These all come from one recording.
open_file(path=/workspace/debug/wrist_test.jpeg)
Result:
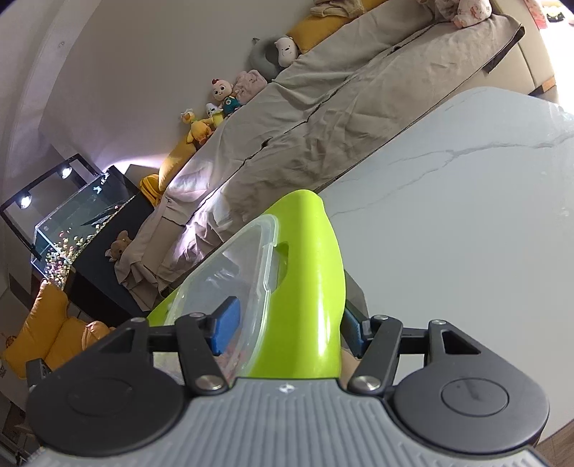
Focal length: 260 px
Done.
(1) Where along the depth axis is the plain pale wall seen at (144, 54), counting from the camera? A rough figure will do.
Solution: 52 inches
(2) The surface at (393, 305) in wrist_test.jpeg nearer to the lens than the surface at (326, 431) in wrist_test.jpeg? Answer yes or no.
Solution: no
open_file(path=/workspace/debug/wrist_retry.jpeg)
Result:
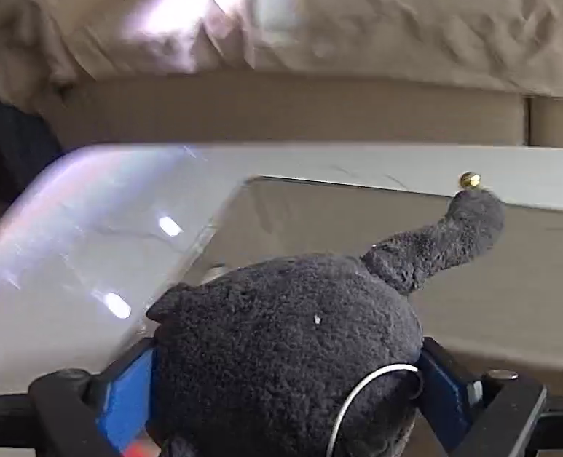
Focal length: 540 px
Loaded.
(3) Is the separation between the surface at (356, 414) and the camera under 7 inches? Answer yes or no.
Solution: yes
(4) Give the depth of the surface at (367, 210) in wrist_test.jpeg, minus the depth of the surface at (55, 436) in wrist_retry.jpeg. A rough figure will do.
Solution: 14 inches
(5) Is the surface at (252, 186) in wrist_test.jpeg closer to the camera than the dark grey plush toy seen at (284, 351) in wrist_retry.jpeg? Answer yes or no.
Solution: no
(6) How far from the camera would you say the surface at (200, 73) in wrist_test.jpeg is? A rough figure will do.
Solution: 57 inches
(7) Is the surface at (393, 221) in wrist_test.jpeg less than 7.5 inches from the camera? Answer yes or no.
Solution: no
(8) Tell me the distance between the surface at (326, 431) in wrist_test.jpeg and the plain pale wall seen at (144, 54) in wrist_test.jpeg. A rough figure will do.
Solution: 83 inches
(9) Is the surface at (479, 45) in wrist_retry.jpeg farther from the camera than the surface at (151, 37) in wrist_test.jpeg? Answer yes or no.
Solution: no
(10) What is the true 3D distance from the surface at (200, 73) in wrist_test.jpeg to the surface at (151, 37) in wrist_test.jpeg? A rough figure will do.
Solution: 20 inches
